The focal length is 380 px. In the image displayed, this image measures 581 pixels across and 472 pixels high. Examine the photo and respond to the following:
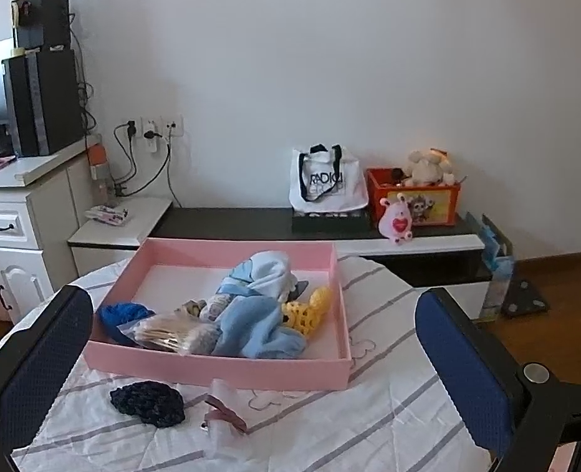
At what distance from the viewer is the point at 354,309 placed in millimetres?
494

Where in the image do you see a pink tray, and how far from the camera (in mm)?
(218, 368), 363 mm

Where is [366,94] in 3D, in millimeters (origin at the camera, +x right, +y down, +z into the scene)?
(300, -529, 1377)

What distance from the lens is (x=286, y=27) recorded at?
1.26 metres

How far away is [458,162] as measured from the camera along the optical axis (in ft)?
4.93

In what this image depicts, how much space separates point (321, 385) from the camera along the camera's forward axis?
37.1cm

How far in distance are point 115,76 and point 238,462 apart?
4.800ft

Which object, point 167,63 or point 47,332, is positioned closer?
point 47,332

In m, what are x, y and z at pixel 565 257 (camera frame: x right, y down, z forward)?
(1.528, 0.181, 1.736)

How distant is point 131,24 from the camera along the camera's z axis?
1.23 m

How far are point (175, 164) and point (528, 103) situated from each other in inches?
61.30

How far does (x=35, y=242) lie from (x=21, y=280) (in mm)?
210

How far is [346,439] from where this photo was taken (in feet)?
1.04

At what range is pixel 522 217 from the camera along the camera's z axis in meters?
1.63

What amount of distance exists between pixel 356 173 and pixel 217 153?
545 millimetres

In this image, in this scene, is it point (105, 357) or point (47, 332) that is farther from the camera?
point (105, 357)

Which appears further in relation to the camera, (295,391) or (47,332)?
(295,391)

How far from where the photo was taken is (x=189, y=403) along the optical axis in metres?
0.35
